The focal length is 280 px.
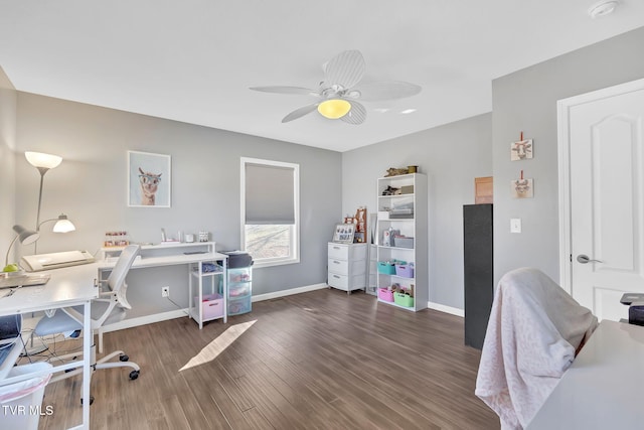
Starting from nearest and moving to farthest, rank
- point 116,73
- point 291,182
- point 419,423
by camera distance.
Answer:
1. point 419,423
2. point 116,73
3. point 291,182

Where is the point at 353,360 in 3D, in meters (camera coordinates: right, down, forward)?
(0.29, 1.32, 2.58)

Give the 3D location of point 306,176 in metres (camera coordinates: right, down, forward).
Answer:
(-0.27, -0.67, 4.99)

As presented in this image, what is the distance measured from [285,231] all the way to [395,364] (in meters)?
2.88

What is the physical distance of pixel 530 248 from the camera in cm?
233

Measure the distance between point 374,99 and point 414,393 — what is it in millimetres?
2246

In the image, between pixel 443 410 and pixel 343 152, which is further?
pixel 343 152

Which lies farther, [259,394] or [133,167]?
[133,167]

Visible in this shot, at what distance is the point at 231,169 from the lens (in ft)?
13.6

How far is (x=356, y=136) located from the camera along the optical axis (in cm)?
442

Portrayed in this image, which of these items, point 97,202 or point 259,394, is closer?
point 259,394

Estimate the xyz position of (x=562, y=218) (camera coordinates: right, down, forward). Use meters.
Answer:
(1.83, 0.02, 2.15)

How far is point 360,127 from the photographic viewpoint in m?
3.94

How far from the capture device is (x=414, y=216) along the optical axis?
400cm

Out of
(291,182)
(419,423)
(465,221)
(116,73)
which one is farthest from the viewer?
(291,182)

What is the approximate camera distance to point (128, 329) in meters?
3.25

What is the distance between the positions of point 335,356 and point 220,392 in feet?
3.37

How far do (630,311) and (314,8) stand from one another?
7.10ft

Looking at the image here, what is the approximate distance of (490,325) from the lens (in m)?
1.04

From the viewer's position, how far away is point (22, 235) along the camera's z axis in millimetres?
2209

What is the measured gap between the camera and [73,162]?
10.0ft

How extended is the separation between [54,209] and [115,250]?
69cm

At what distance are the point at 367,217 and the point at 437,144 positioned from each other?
167 cm
